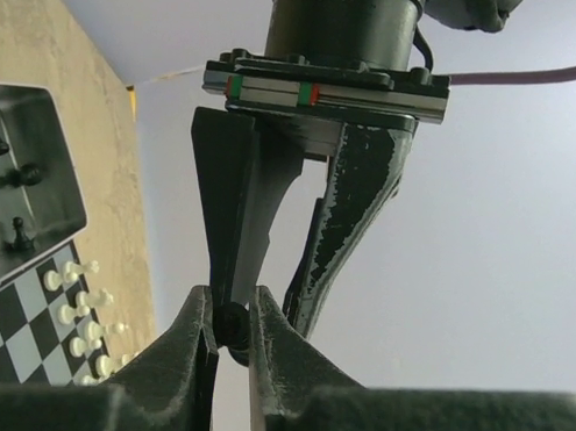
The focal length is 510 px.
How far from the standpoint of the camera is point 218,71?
0.173 m

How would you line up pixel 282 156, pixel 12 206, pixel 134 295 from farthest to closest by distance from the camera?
1. pixel 134 295
2. pixel 12 206
3. pixel 282 156

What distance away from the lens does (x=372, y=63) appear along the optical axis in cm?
18.6

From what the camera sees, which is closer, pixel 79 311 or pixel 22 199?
pixel 22 199

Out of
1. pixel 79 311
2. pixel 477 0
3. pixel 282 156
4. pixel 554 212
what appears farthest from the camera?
pixel 554 212

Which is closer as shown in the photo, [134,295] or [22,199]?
[22,199]

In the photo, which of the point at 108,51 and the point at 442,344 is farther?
the point at 108,51

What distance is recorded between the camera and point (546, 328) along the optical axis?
650 mm

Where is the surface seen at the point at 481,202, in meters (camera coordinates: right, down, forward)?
(0.255, -0.016, 0.703)

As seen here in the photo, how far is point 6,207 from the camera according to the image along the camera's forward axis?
0.363 m

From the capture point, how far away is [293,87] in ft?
0.546

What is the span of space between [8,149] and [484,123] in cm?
60.8

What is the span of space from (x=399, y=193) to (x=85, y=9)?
0.471 metres

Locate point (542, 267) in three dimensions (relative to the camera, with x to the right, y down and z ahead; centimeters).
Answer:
(32.1, 6.8, 67.2)

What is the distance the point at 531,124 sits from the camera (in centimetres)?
72.9

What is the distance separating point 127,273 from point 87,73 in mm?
247

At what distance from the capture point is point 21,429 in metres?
0.030

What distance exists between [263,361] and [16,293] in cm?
30.8

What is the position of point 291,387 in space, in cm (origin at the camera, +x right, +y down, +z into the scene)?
(0.0, 2.6, 7.5)

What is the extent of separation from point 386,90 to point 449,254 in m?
0.559

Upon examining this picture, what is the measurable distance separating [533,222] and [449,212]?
10.4 cm

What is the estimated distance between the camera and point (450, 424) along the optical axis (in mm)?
33

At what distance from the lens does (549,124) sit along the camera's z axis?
0.726m
